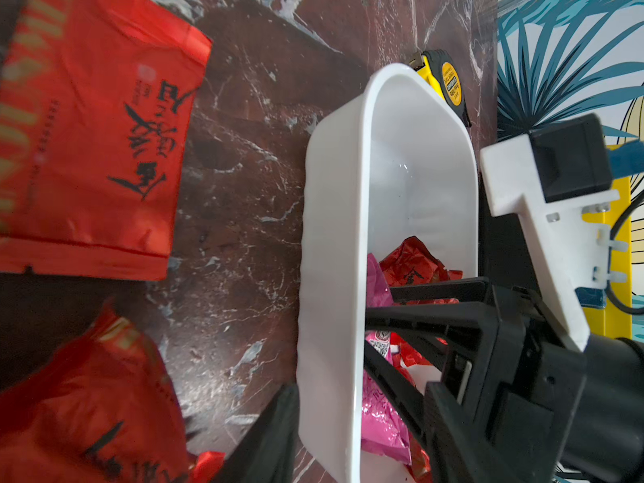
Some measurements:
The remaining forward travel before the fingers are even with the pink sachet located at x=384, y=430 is 3.8 centimetres.
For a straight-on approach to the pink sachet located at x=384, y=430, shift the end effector 1.5 centimetres to the right and 8.5 centimetres down.
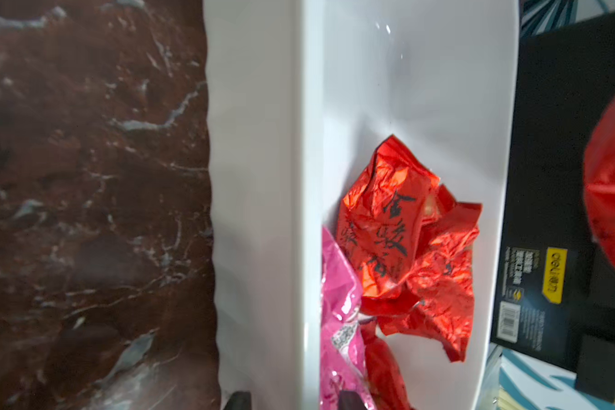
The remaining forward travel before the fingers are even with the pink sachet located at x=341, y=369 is 2.6 centimetres.
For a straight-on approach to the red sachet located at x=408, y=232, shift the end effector 5.7 centimetres to the right and 1.9 centimetres up.
